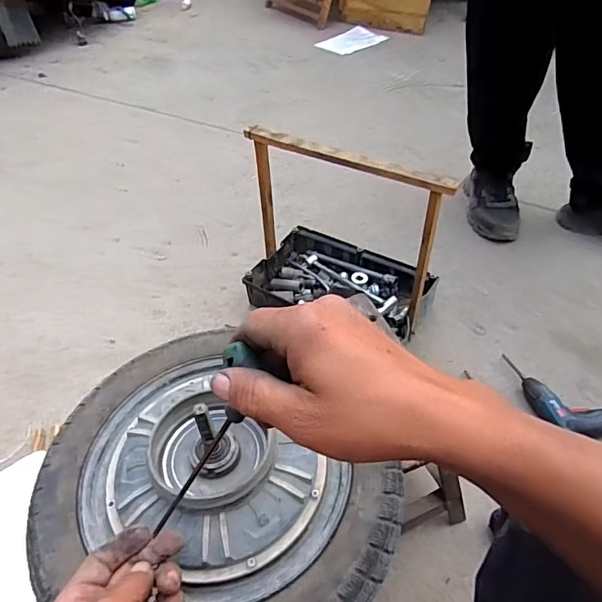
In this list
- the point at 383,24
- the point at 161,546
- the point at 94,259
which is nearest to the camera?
the point at 161,546

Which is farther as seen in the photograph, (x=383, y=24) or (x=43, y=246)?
(x=383, y=24)

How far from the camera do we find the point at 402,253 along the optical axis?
3.514 feet

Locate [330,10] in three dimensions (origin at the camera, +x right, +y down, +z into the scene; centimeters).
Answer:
(12.7, -124.2, 202.5)

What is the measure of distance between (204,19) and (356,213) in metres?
1.54

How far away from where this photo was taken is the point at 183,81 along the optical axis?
1.79 metres

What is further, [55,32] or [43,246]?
[55,32]

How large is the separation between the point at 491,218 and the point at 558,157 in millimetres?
260

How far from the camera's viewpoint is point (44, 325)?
3.295ft

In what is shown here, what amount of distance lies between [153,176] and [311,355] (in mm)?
1288

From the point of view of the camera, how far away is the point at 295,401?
247 mm

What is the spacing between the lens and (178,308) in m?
1.03

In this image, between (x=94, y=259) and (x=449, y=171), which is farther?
(x=449, y=171)

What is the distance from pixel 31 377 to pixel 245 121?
104.3cm

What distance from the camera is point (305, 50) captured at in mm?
1859

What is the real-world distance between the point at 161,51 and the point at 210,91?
1.406 ft

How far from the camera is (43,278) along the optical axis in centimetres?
109.6

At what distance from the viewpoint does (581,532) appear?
229 mm

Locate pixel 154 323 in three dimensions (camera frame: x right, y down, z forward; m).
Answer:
(-0.311, 0.049, 1.006)

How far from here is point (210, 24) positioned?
2150 mm

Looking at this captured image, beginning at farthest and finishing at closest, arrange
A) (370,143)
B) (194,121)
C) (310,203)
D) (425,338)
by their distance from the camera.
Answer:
(194,121), (370,143), (310,203), (425,338)

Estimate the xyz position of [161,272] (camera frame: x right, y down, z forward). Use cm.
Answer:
(-32.9, -6.6, 111.4)

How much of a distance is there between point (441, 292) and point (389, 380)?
0.83 m
